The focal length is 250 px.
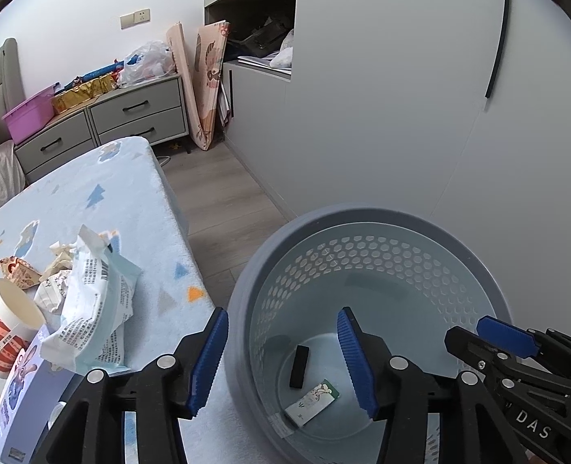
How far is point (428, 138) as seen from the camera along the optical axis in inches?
13.13

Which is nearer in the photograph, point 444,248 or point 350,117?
point 444,248

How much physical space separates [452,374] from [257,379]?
229 millimetres

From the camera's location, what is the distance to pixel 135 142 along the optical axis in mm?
403

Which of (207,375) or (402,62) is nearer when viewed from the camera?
(207,375)

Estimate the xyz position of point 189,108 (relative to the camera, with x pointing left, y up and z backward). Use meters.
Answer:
(0.470, 0.625, -1.073)

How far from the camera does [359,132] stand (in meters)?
0.469

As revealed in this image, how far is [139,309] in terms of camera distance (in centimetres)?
17.7

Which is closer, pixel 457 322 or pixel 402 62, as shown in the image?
pixel 457 322

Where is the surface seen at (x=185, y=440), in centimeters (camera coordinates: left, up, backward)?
(6.7, -13.4, -11.1)

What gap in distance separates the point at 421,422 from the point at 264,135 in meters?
0.929

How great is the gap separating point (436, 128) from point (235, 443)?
0.444m

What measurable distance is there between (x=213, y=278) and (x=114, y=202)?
19.15 inches

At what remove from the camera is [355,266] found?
0.289 metres

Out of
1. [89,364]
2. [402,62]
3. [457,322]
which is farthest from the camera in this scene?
[402,62]

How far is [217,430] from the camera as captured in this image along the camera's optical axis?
0.119 metres

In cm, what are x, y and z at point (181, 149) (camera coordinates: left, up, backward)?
(57.6, 47.6, -126.8)

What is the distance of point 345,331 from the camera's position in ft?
0.333

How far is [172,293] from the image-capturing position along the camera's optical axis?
0.626 ft

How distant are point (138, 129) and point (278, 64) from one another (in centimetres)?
75.1

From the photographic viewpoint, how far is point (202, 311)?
182 millimetres

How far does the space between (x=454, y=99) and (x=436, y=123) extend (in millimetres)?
55

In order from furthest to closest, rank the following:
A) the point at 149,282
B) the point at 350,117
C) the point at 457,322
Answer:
the point at 350,117
the point at 457,322
the point at 149,282
